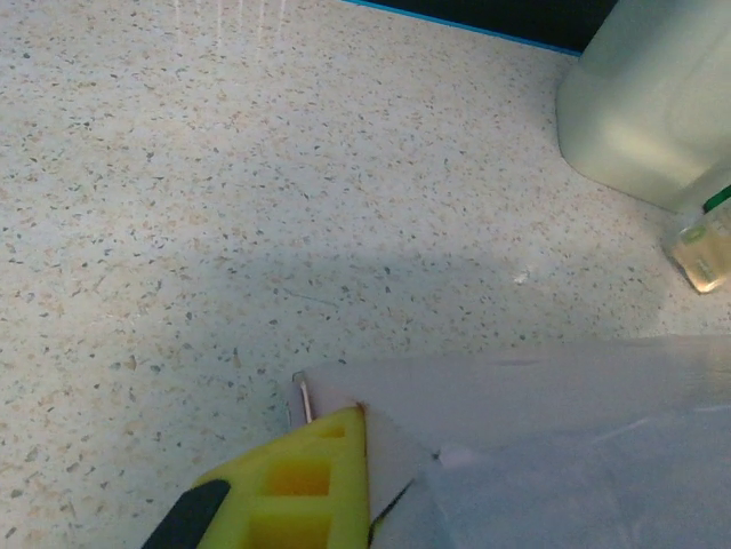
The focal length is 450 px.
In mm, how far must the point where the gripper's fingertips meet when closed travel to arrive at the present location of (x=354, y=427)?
14

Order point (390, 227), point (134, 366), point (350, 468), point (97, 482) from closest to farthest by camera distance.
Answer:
point (350, 468), point (97, 482), point (134, 366), point (390, 227)

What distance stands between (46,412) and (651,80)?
0.35 metres

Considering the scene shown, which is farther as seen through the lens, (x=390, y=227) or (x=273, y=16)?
(x=273, y=16)

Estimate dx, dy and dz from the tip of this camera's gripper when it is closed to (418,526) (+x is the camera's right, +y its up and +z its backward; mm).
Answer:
(6, 1, 36)

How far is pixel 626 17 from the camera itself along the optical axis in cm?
28.8

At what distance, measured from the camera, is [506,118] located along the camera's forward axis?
0.34 meters

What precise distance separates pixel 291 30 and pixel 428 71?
109 mm

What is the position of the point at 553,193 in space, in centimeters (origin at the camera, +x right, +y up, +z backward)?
(13.0, 5.5, -30.7)

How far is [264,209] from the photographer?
9.19 inches

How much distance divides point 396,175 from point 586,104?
0.515 feet

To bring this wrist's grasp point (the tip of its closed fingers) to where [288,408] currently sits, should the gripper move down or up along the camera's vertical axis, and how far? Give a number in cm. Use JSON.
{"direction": "down", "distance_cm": 2.1}

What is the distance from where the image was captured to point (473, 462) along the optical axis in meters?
0.07

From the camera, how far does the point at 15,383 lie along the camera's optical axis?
6.34 inches

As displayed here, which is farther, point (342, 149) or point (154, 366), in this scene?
point (342, 149)

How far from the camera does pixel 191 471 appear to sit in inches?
6.35

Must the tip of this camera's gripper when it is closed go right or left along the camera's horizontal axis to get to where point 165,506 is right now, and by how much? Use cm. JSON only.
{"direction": "left", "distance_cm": 7.1}

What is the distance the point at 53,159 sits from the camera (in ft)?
0.71

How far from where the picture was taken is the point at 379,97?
0.31 metres

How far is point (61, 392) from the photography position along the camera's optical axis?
0.16 metres

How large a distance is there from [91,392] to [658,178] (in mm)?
363

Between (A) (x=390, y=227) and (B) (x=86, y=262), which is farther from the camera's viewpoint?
(A) (x=390, y=227)

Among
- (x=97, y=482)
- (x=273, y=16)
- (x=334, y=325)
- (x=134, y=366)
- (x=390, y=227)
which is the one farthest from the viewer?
(x=273, y=16)

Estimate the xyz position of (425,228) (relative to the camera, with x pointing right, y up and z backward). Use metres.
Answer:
(0.035, 0.026, -0.257)

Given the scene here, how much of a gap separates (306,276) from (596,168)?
23.5 cm

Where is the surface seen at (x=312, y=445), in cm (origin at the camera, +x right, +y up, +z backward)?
(-0.9, -2.9, -7.4)

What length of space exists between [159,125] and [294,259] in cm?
11.1
